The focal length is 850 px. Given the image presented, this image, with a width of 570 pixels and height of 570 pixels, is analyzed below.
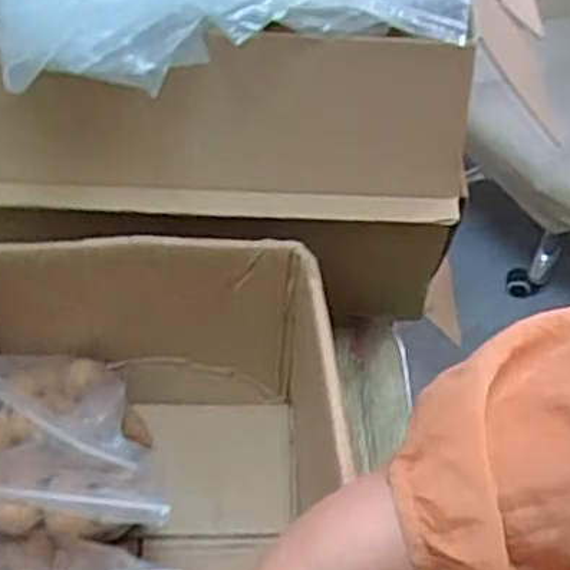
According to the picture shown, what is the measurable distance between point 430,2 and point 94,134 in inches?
9.77

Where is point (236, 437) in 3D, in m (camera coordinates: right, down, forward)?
(-0.038, 0.120, 0.681)

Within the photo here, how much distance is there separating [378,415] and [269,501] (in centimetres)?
12.1

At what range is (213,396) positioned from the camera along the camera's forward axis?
692 millimetres

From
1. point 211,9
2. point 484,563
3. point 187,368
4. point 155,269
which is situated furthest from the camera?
point 187,368

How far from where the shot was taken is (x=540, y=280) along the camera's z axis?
176.5cm

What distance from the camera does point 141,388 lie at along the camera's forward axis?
2.237 feet

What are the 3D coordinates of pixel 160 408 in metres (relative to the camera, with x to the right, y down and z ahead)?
(-0.098, 0.097, 0.681)

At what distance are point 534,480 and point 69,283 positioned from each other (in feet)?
1.170

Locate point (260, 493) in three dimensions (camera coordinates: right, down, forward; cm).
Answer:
(-1.8, 15.6, 64.9)

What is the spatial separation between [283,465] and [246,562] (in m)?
0.084

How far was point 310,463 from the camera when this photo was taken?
63.9cm

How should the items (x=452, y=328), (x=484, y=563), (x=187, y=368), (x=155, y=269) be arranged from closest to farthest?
(x=484, y=563) < (x=155, y=269) < (x=187, y=368) < (x=452, y=328)

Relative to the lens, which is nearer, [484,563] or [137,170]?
[484,563]

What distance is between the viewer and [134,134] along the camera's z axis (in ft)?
1.942

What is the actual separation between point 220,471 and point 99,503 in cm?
19.5

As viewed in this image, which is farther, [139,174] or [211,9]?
[139,174]

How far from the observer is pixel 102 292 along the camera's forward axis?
0.611 metres

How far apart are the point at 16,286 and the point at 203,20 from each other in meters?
0.226

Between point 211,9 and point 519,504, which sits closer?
point 519,504

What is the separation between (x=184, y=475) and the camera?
25.45 inches

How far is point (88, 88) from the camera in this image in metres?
0.564

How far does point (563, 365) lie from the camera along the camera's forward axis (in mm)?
373
